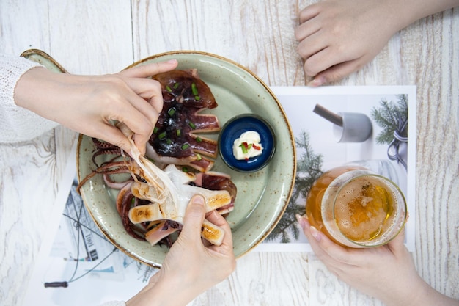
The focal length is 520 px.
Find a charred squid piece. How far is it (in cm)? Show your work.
Pixel: (185, 122)
Edges: (183, 70), (185, 164)
Span in the image = √((185 - 183)² + (164 - 70)²) = 94 px
Real span ≈ 11.3 cm
Distance = focal length × real span / span in the image = 520 × 11.3 / 94 = 62.5 cm
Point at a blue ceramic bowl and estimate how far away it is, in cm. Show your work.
Pixel: (236, 133)
Edges: (245, 172), (248, 114)
Span in the image = √((248 - 245)² + (172 - 114)²) = 58 px
Real span ≈ 7.0 cm
Distance = focal length × real span / span in the image = 520 × 7.0 / 58 = 62.8 cm
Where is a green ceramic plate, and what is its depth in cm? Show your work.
Pixel: (250, 186)
Edges: (108, 238), (281, 108)
Span in the image = √((281 - 108)² + (238 - 108)²) = 216 px
Real span ≈ 25.6 cm
Distance = focal length × real span / span in the image = 520 × 25.6 / 216 = 61.6 cm
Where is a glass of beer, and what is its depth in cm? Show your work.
Pixel: (356, 207)
Edges: (307, 195), (405, 219)
Span in the image = √((405 - 307)² + (219 - 195)²) = 101 px
Real span ≈ 11.3 cm
Distance = focal length × real span / span in the image = 520 × 11.3 / 101 = 58.2 cm
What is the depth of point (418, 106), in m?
0.666
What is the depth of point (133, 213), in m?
0.616
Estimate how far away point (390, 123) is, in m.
0.665
